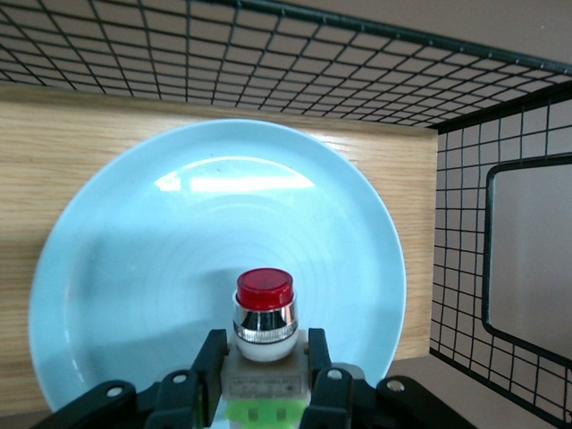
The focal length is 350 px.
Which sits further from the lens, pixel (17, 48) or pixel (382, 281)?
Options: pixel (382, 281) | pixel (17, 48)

pixel (382, 281)

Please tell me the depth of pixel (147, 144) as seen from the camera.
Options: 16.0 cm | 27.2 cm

16.0 cm

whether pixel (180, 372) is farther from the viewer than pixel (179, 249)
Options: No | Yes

No

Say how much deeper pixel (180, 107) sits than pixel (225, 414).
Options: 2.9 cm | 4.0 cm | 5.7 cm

4.0 cm

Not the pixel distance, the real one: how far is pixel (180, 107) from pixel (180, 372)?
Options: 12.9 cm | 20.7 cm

12.9 cm

